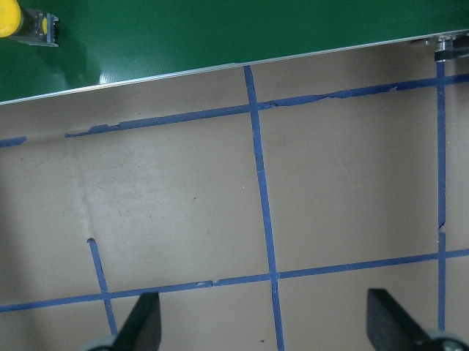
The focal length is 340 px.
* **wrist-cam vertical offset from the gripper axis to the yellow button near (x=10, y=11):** up by 0.185 m
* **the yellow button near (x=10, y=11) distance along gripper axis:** 0.145 m
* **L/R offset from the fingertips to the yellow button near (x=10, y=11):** left by 0.206 m
